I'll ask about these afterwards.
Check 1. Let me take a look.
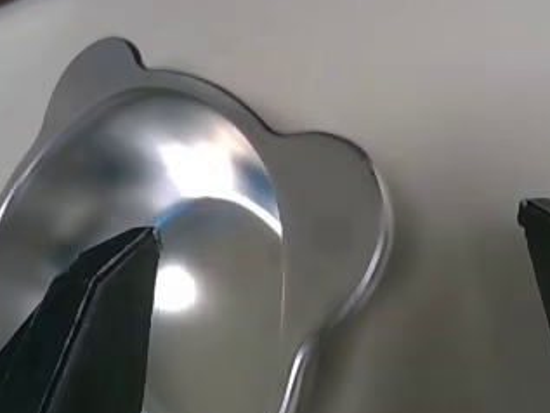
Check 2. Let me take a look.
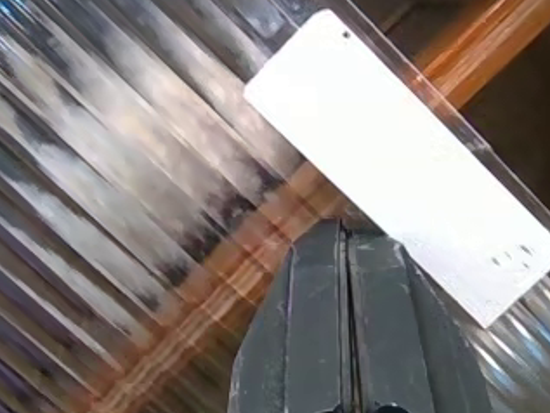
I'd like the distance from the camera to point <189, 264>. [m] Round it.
0.13m
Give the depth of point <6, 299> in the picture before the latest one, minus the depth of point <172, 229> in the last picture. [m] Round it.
0.08m
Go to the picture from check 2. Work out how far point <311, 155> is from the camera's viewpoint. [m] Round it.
0.10m
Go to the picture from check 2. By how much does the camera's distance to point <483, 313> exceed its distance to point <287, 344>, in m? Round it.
0.04m
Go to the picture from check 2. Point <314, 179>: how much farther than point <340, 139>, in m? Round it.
0.02m
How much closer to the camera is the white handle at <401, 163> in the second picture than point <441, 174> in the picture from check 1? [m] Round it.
0.05m
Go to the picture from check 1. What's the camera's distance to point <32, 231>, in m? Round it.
0.21m
